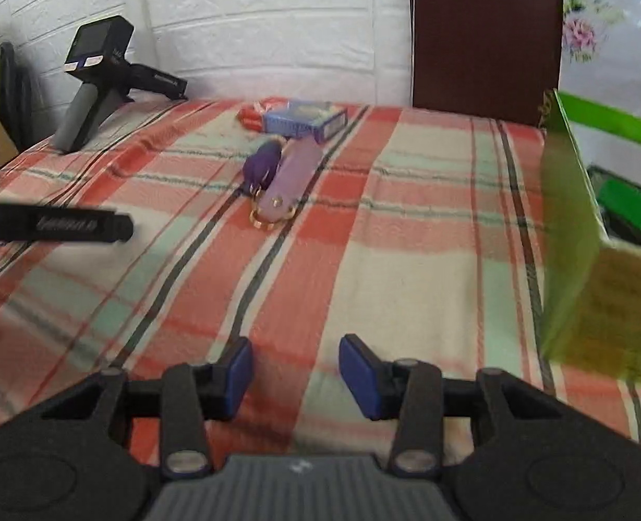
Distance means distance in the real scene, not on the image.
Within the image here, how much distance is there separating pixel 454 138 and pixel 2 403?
1.292 feet

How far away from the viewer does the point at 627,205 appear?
175 mm

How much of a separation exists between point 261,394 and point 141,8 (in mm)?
548

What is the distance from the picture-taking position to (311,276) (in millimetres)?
201

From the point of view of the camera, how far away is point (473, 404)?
8.6cm

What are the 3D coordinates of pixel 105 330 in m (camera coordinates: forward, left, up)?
(0.175, 0.109, -0.036)

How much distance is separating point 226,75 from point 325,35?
0.151 metres

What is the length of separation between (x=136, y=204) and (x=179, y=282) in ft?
0.339

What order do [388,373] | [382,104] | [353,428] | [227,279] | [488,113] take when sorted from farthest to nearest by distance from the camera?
[382,104]
[488,113]
[227,279]
[353,428]
[388,373]

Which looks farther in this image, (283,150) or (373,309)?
(283,150)

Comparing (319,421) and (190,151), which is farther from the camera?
(190,151)

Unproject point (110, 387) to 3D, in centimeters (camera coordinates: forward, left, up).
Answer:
(7.5, 4.7, -2.9)

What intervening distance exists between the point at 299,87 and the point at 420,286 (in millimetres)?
368

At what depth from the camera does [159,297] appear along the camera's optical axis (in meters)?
0.193

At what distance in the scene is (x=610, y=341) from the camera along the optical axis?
0.126m

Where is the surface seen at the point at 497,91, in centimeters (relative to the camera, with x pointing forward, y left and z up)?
(37.7, -20.2, 18.9)

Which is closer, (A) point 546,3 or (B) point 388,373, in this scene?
(B) point 388,373

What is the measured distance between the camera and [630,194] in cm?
17.6

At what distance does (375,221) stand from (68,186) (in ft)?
0.937

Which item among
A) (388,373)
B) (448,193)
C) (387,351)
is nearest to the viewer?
(388,373)

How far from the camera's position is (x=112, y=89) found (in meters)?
0.414

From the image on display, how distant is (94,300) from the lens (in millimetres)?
191

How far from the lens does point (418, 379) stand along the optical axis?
0.088 meters
